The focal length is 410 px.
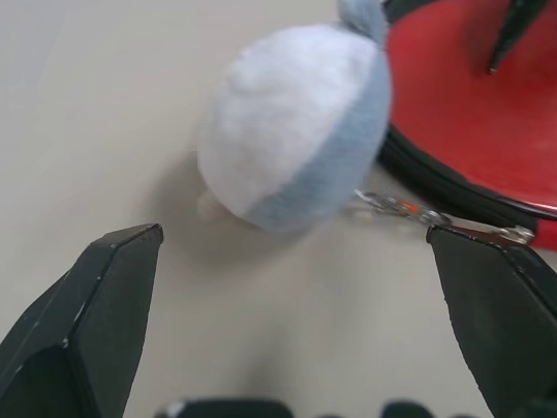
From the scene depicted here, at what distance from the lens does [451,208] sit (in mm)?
168

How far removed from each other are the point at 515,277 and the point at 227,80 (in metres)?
0.12

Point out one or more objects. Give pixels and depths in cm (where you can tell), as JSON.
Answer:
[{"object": "small metal clip", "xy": [439, 219]}, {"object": "grey-white plush ball", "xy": [295, 139], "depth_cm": 13.5}]

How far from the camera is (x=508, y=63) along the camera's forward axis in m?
0.21

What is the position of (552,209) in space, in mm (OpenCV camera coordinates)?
(106, 0, 159)

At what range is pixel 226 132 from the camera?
5.77 inches

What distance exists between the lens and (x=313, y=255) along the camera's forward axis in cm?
16.8

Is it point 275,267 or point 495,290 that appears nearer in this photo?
point 495,290

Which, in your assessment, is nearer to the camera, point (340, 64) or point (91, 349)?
point (91, 349)

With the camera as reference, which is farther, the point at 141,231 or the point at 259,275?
the point at 259,275

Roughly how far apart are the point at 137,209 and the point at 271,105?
90mm

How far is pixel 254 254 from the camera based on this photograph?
0.17m

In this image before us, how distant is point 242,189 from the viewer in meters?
0.15

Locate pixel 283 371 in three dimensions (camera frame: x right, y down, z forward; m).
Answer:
(0.002, 0.055, 0.139)

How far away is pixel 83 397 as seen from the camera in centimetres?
6.1

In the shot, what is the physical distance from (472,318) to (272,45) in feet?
0.37

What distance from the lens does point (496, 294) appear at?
3.00 inches
